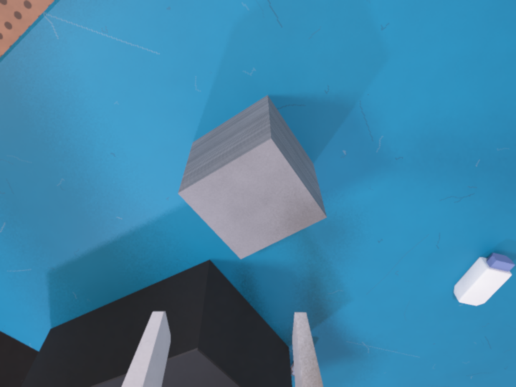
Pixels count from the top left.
- the block seen at (252, 180) lateral offset from the fingertips: Right 0.006 m
- the box seen at (199, 344) offset left or right of the gripper: Left 0.028 m
- left or right from the jaws to the plug seen at (483, 279): Right
- forward TCP travel left to the plug seen at (483, 279): 0.121 m
- the surface at (427, 66) sideways distance from gripper: Right 0.104 m
- camera-to-box seen at (199, 344) distance: 0.236 m
- the surface at (293, 297) left/right of gripper: Right
- the surface at (87, 118) L/R of the gripper: Left
